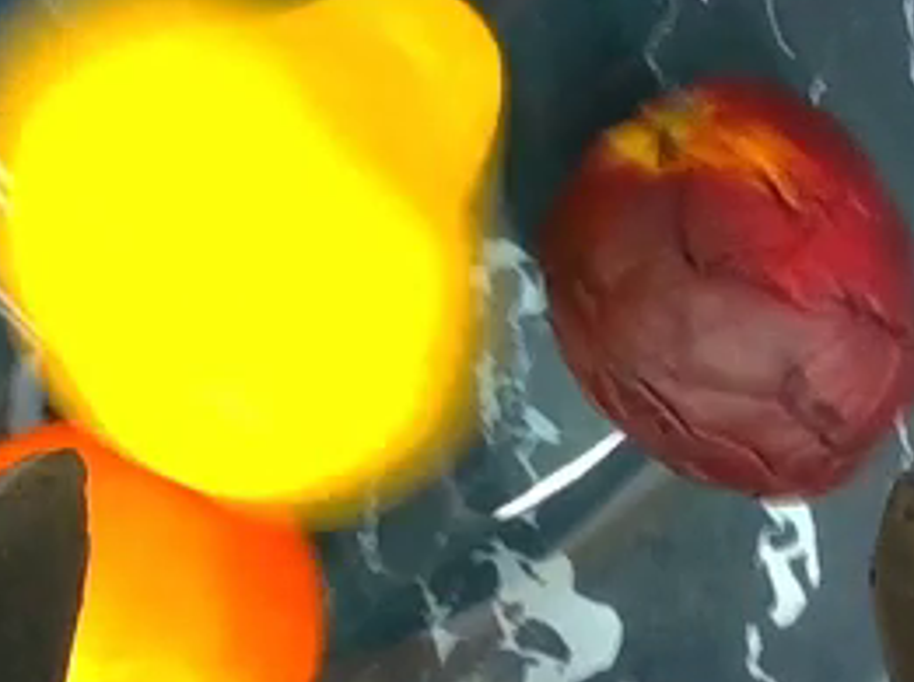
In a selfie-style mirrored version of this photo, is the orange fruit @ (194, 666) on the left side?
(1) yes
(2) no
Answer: 2
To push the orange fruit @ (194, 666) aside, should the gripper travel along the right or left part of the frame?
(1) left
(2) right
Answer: 1
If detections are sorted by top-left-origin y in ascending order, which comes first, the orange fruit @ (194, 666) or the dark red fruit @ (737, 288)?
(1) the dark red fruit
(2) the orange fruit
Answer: 1
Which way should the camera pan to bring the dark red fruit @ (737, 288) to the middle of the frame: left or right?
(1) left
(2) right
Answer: 2
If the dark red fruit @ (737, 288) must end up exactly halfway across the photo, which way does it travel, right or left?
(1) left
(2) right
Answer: 1
